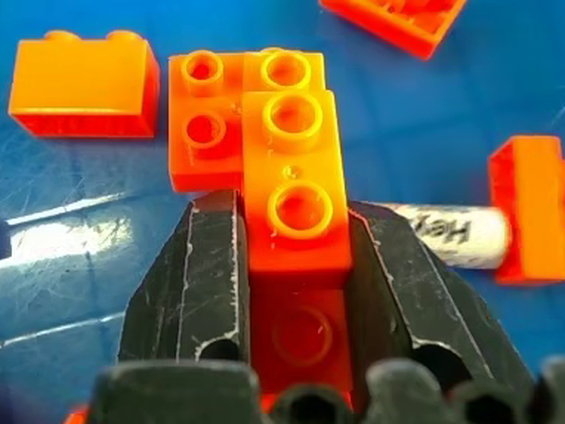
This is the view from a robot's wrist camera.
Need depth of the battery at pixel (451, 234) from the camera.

116 millimetres

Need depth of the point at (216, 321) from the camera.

69 millimetres

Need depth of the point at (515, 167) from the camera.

124 millimetres

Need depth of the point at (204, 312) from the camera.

71 millimetres

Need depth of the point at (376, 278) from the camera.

83 millimetres

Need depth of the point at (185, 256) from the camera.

83 millimetres

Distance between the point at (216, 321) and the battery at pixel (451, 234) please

63 millimetres

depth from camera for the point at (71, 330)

128 millimetres

